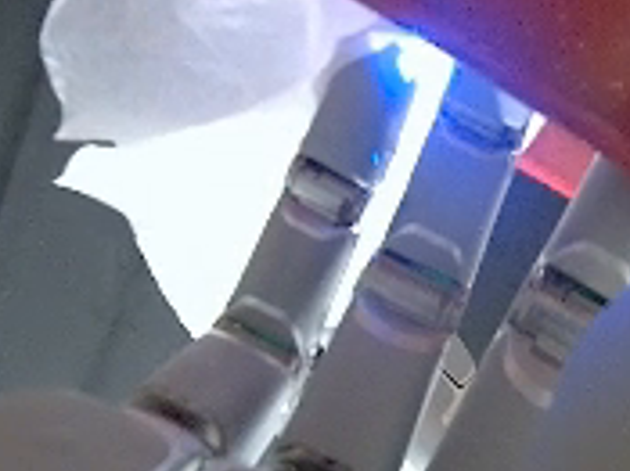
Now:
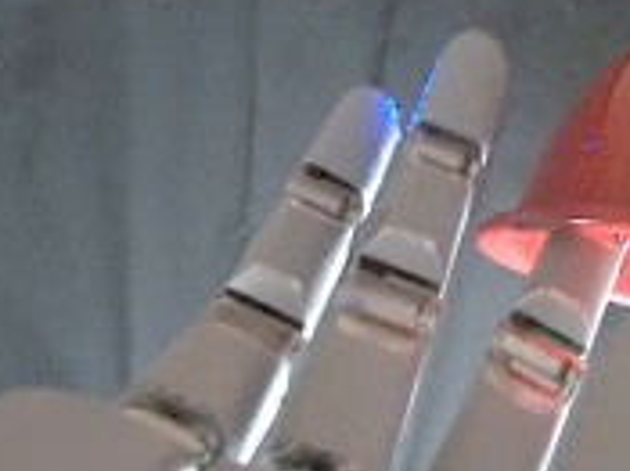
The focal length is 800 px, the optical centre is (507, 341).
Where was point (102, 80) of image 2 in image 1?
out of view
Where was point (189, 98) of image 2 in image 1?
out of view
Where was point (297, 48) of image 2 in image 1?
out of view
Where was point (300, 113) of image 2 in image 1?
out of view
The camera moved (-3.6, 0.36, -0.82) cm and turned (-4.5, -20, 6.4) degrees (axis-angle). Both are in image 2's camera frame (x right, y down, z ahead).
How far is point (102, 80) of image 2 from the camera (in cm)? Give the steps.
Same point in image 1: out of view, so can't triangulate
Estimated depth ~ 55.7 cm
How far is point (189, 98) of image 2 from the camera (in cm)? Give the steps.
Same point in image 1: out of view, so can't triangulate
Estimated depth ~ 58.3 cm
